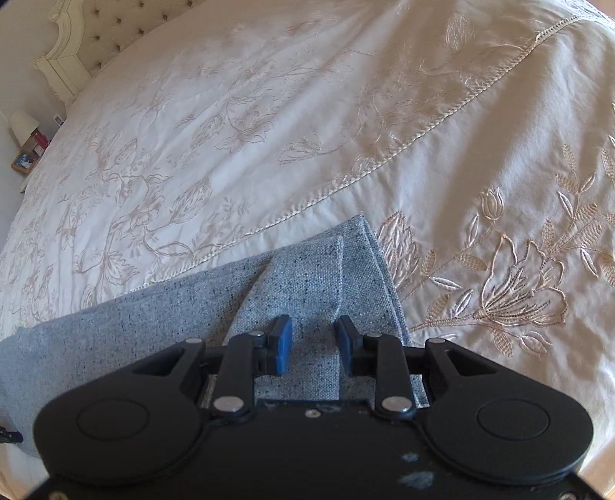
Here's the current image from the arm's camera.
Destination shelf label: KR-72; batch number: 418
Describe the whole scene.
A gripper with black parts and blue inner pads is held over a bed with a pale, embroidered cover. A grey-blue woven cloth lies on the bed, partly folded over near the gripper. A tufted headboard and a small lamp can be seen in the background.

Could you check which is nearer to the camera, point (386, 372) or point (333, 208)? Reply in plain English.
Looking at point (386, 372) and point (333, 208), the camera sits closer to point (386, 372).

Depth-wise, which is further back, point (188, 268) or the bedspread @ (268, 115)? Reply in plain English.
Comparing the bedspread @ (268, 115) and point (188, 268), the more distant object is the bedspread @ (268, 115).

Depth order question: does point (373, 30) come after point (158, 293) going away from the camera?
yes

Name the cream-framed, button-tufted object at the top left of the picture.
A headboard

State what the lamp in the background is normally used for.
It is normally used to light up a room.

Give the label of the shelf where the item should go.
The item should go to the shelf labelled KR-72.

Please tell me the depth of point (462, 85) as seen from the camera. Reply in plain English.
Point (462, 85) appears at a camera distance of 17.5 centimetres.

